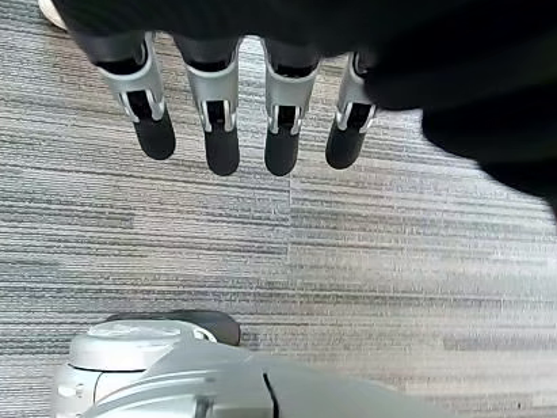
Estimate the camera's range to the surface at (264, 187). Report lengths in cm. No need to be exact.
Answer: 68 cm
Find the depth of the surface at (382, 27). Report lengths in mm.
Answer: 80 mm
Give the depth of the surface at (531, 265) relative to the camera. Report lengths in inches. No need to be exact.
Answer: 31 in
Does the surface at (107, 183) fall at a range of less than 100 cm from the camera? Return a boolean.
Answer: true
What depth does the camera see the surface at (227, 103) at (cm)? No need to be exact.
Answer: 19 cm
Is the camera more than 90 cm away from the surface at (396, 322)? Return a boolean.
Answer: false
